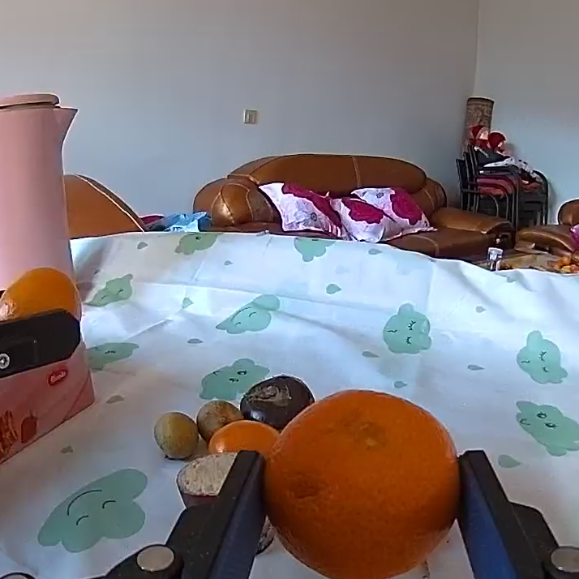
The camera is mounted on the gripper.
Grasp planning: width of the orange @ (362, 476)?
My estimate is 4.2 centimetres.
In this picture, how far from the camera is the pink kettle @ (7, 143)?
About 35.6 centimetres.
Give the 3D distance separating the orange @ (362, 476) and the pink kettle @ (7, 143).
46.6 centimetres or so.
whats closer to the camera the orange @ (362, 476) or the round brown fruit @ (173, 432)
That would be the orange.
